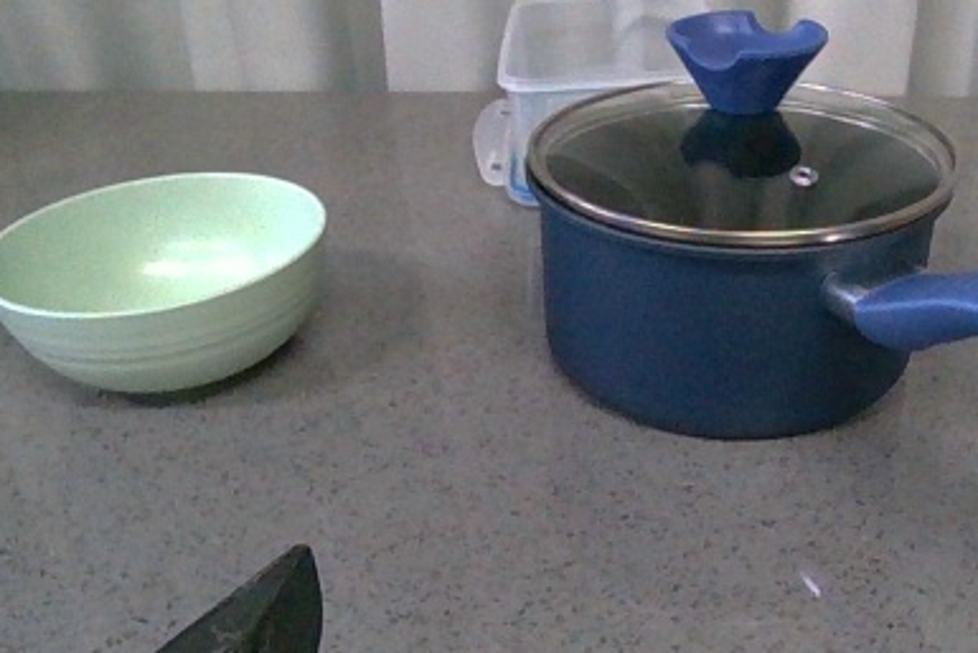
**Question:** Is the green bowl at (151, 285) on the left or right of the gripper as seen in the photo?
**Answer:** left

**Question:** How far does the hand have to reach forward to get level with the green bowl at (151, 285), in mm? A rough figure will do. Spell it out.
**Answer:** three hundred forty-four millimetres

